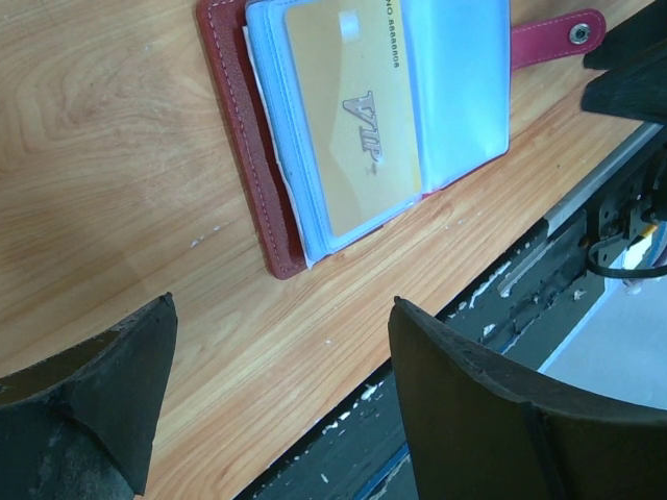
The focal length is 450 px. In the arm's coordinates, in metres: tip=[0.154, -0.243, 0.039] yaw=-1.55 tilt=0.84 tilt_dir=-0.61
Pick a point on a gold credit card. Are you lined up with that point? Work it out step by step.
Gold credit card: pixel (345, 31)
Going straight down, the gripper lands at: (237, 281)
Offset right in the image ≈ 0.037 m
Offset up in the image ≈ 0.092 m
Image right, in the arm's axes = (cos(yaw), sin(yaw)) = (cos(-1.55), sin(-1.55)) = (0.021, -1.000)
Image up, in the arm's axes = (-sin(yaw), cos(yaw)) = (1.000, 0.021)
Move = offset right × image right + offset up × image up = 0.037 × (0.021, -1.000) + 0.092 × (1.000, 0.021) = (0.093, -0.035) m
Goal = tip + move = (0.154, -0.243) + (0.093, -0.035) = (0.247, -0.278) m
Distance to move = √(0.093² + (-0.035)²) = 0.099 m
Lined up (within 0.02 m)? 0.099 ≥ 0.02, so no
